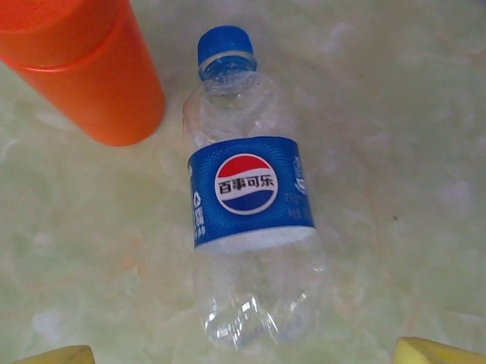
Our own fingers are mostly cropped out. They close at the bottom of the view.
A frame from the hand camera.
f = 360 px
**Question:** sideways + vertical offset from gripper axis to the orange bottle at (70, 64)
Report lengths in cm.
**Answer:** left by 5.9, up by 7.0

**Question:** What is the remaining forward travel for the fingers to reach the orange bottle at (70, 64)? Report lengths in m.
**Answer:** 0.063

